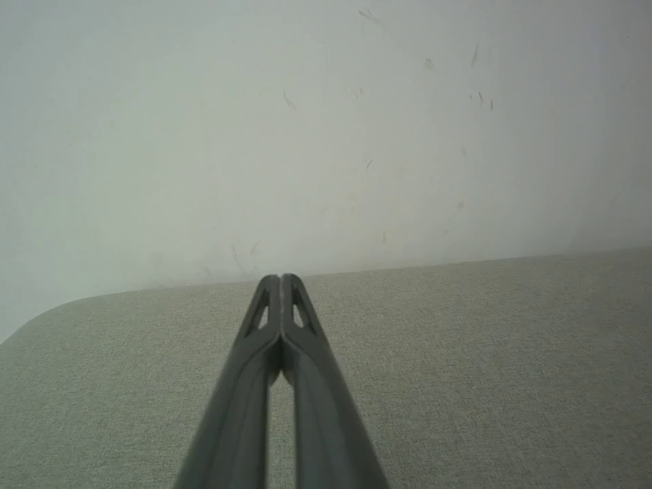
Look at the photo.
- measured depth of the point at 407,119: 0.506 metres
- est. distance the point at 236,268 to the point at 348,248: 0.211 metres
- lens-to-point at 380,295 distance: 0.405 metres
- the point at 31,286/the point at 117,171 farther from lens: the point at 31,286
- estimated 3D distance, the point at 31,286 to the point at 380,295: 0.668 metres
